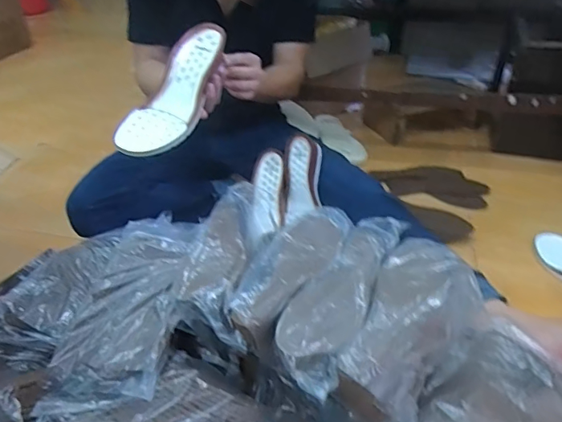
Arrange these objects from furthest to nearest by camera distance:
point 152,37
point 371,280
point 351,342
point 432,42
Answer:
1. point 432,42
2. point 152,37
3. point 371,280
4. point 351,342

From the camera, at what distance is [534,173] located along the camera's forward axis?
126.9 centimetres

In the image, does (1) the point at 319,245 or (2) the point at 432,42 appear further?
(2) the point at 432,42

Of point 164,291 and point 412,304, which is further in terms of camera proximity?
point 164,291

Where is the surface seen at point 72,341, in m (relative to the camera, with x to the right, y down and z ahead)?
(-0.277, 0.173, 0.616)

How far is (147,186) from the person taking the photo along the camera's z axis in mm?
999

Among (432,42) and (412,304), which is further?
(432,42)

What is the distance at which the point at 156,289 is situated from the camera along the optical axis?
0.641m

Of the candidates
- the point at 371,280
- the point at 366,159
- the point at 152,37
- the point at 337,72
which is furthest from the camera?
the point at 337,72

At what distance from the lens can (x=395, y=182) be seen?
4.127 ft

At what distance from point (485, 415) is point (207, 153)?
2.330 feet

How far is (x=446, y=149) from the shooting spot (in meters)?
1.414

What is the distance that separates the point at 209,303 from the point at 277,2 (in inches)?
29.26

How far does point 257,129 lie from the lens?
3.792 ft

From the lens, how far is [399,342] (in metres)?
0.539

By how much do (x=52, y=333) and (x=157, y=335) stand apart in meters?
0.193

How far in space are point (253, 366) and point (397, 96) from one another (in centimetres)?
88.3

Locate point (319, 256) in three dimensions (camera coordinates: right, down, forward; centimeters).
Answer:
(5.0, 6.0, 64.4)

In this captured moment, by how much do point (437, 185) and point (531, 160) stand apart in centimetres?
28.1

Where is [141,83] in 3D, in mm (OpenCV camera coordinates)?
(-313, -286, 1048)

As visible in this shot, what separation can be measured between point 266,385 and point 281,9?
31.22 inches

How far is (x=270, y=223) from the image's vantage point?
0.791m

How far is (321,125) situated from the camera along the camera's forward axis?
148.0cm
